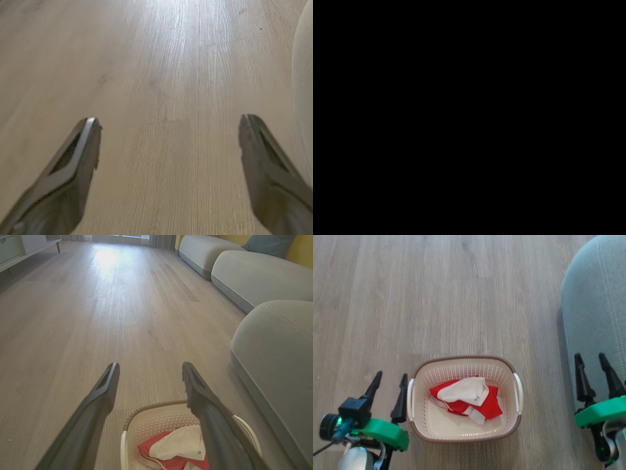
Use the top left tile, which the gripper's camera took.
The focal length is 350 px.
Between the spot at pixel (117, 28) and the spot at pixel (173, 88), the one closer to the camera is the spot at pixel (173, 88).
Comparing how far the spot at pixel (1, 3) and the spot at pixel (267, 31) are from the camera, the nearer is the spot at pixel (267, 31).
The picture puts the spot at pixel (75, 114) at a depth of 35.5 inches.
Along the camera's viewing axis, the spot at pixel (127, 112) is 33.5 inches out.
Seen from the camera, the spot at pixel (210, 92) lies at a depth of 32.2 inches.
